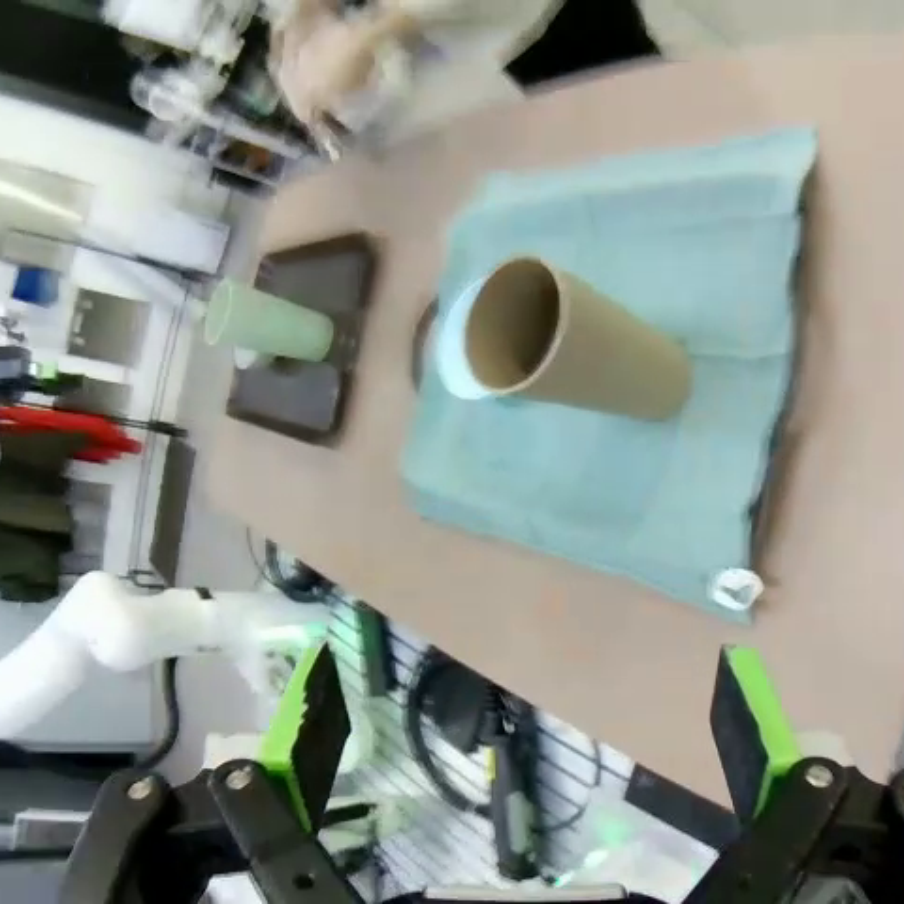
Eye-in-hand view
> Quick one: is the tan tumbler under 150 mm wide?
Yes
